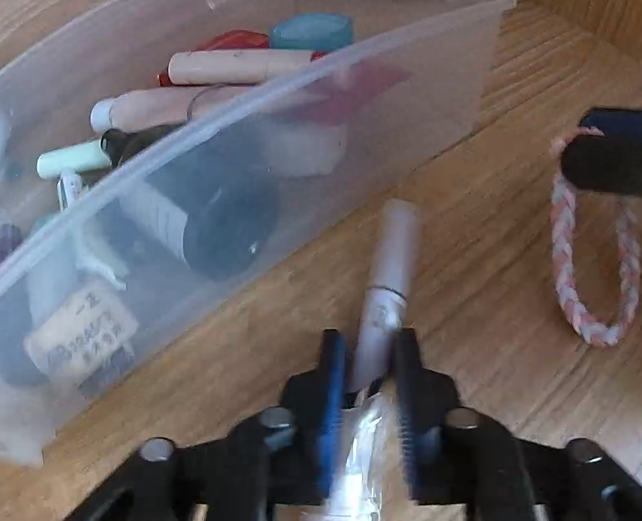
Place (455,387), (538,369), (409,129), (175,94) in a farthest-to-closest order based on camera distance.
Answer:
(175,94) > (409,129) > (538,369) > (455,387)

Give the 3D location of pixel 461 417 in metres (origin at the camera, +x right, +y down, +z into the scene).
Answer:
(0.029, 0.034, 0.077)

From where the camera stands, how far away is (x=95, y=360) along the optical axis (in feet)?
0.373

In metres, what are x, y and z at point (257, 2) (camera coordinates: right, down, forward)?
(-0.045, -0.161, 0.210)

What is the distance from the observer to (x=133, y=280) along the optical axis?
0.337ft

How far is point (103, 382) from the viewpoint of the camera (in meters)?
0.125

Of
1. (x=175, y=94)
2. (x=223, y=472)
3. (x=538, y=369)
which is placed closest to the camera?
(x=223, y=472)

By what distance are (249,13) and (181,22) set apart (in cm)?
4.6

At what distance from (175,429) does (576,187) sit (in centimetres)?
15.5

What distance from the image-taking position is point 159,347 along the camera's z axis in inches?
5.36

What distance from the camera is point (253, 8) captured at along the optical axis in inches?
8.34

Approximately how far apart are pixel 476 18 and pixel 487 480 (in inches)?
5.31

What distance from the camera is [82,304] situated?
0.094 meters

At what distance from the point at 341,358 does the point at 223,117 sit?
0.224ft

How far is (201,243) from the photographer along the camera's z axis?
0.369 feet

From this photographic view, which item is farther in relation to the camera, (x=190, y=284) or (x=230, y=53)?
(x=230, y=53)

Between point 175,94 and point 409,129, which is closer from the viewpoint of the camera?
point 409,129

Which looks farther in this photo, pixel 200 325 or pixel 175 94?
pixel 175 94

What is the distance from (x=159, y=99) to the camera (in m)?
0.167

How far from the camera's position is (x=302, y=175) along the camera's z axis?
0.122 m

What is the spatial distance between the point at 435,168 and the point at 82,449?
0.624 feet

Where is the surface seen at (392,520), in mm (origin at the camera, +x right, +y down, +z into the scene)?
(19, 80, 101)

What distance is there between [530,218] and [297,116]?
108mm
